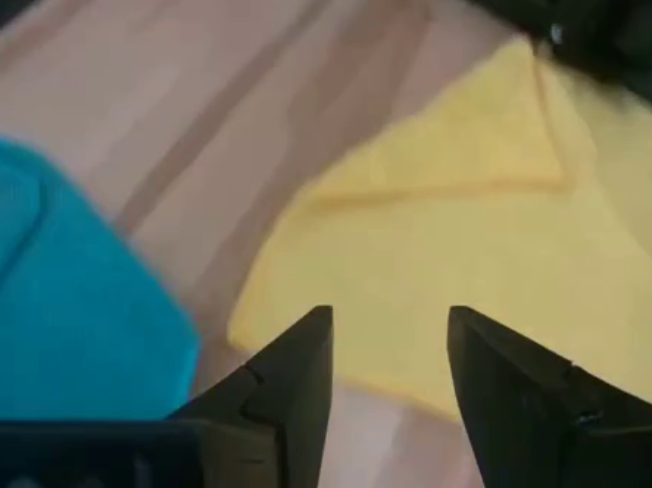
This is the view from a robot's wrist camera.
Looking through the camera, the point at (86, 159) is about 274 mm away.
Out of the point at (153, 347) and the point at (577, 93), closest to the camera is the point at (153, 347).
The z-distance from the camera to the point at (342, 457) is 244 mm.
